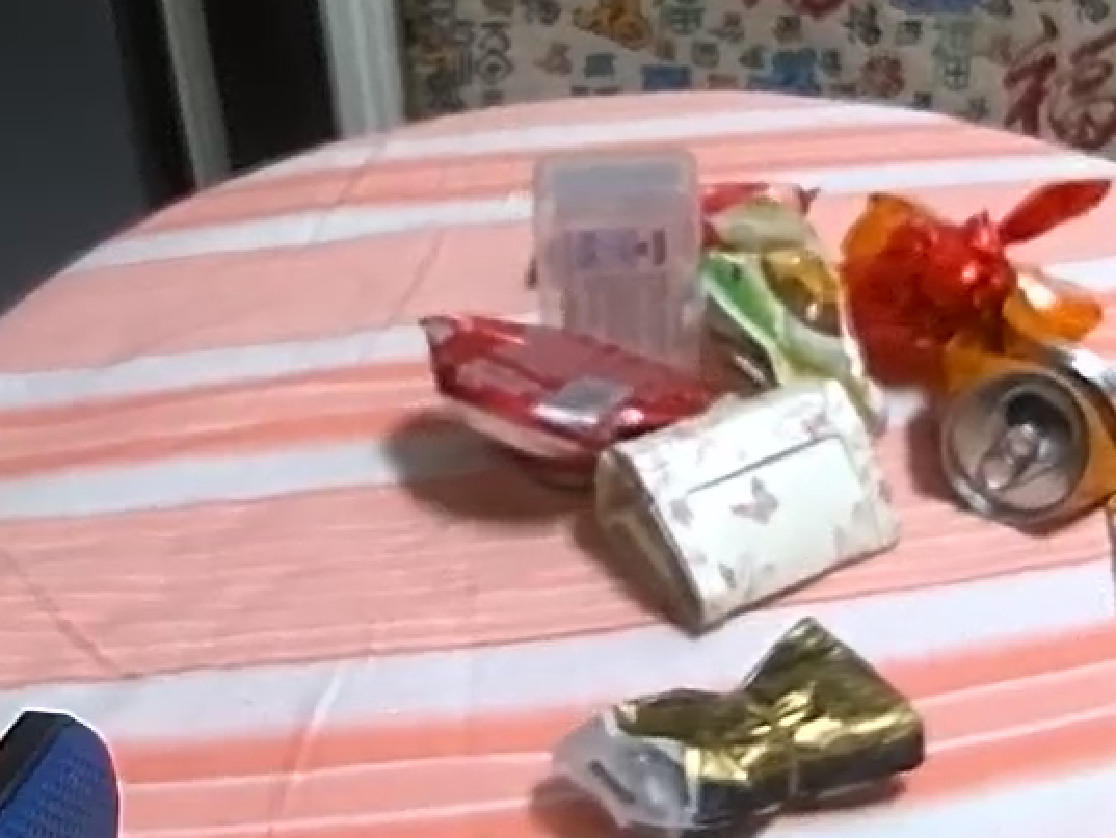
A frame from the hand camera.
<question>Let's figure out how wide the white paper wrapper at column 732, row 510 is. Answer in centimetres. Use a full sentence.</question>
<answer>In reality, the white paper wrapper at column 732, row 510 is 6.0 cm wide.</answer>
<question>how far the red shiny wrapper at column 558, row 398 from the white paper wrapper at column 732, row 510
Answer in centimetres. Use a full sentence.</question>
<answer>The red shiny wrapper at column 558, row 398 and the white paper wrapper at column 732, row 510 are 6.7 cm apart.</answer>
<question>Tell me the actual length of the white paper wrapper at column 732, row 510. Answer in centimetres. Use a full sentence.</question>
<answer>The longest measurement of the white paper wrapper at column 732, row 510 is around 8.9 cm.</answer>
